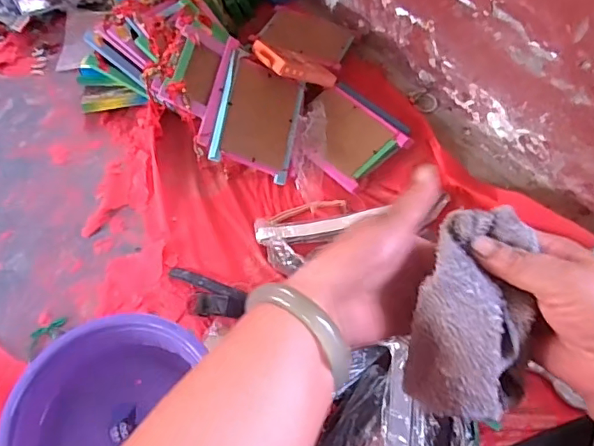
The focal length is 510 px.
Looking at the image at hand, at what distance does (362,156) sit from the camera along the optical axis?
98.6 centimetres

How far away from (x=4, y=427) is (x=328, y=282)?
574 millimetres

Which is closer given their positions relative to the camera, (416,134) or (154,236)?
(154,236)

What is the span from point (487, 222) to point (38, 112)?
43.09 inches

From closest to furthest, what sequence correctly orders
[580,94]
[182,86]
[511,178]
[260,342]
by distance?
[260,342] → [580,94] → [182,86] → [511,178]

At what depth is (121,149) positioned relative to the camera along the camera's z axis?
1047 millimetres

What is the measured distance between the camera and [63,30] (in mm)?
1254

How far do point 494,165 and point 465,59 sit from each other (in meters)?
0.213

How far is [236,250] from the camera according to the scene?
0.916 meters

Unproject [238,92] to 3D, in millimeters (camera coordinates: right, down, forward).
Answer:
(-109, -243, 954)

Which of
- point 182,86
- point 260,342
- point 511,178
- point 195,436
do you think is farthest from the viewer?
point 511,178

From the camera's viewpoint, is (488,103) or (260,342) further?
(488,103)

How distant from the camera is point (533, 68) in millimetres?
859

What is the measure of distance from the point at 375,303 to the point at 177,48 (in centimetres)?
80.1

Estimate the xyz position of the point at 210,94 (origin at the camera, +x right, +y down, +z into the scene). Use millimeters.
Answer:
(-160, -239, 949)

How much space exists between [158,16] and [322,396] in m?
0.950

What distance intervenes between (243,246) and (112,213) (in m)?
0.257

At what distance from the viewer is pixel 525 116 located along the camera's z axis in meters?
0.939

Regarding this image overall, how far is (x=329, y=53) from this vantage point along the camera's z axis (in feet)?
3.771

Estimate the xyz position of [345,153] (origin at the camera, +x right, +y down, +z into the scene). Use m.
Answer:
(0.093, -0.134, 0.990)

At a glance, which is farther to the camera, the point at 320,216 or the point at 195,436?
the point at 320,216

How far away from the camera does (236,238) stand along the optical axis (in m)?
0.929

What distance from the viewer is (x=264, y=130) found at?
96.7 centimetres
